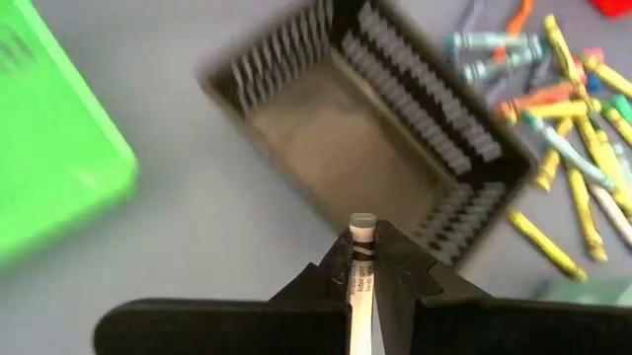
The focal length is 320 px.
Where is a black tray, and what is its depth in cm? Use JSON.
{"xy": [364, 128], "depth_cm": 21.4}
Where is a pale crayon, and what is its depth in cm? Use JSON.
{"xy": [363, 258], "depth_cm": 8.6}
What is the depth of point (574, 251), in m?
0.237
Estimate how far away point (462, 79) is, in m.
0.175
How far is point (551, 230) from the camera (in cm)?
23.6
